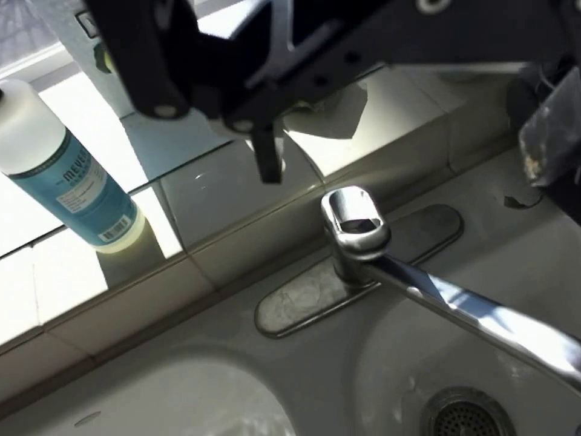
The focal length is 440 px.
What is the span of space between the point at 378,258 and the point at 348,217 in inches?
1.88

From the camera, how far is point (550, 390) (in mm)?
391

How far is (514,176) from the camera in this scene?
506 millimetres

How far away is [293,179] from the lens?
47.8cm

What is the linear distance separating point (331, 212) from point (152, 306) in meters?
0.22

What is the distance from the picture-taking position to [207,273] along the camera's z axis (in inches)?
19.10

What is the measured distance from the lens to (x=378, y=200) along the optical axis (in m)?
0.52

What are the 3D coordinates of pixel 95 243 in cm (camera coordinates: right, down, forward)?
(-19.4, 2.5, 45.5)

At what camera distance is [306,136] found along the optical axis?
20.04 inches

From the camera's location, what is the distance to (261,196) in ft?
1.55

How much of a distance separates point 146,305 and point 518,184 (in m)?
0.44

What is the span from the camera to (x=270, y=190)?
1.563 ft

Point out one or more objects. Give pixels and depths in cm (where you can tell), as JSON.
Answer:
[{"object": "nozzle", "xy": [508, 333]}, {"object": "faucet lever", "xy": [352, 208], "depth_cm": 42.8}]

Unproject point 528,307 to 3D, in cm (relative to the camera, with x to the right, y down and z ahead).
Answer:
(23.5, 8.9, 42.6)
